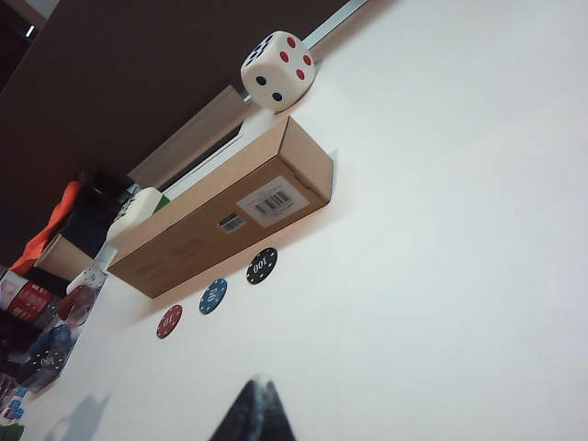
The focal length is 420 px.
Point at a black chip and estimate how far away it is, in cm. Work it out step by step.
Position in the image: (262, 265)
Edge pixels: (249, 283), (274, 249)
Span in pixels = √((274 − 249)² + (283 − 249)²) = 42 px
True span ≈ 3.9 cm
Distance from the camera = focal length × true span / span in pixels = 420 × 3.9 / 42 = 39.0 cm
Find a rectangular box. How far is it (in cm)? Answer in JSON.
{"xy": [221, 211], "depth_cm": 40.2}
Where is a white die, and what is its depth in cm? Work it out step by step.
Position in the image: (277, 71)
Edge pixels: (251, 99), (305, 45)
Span in pixels = √((305 − 251)² + (99 − 45)²) = 76 px
True span ≈ 11.1 cm
Distance from the camera = focal length × true span / span in pixels = 420 × 11.1 / 76 = 61.3 cm
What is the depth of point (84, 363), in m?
0.559
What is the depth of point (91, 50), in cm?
77.3
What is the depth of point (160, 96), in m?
0.833
